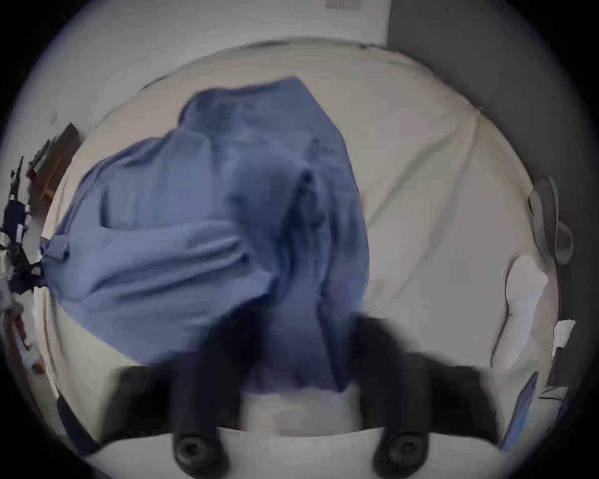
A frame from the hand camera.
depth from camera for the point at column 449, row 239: The camera depth at the point at column 449, row 239 is 0.118 m.
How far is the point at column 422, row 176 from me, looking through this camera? The range from the camera to the point at column 422, row 176 is 0.140 m.
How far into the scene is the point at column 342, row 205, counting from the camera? The camera depth at the point at column 342, row 205 is 0.129 m.
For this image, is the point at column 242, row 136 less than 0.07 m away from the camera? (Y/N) N
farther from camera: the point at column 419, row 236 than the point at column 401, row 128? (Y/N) N
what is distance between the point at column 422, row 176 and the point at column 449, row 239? The distance of the point at column 422, row 176 from the point at column 449, row 239 is about 0.066 m.
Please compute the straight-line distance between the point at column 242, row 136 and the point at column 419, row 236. As the crow flies, the point at column 242, row 136 to the point at column 419, row 236 is 0.187 m.
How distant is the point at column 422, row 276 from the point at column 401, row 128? A string stretched from the point at column 401, row 128 to the point at column 422, row 276 would measure 0.173 m.
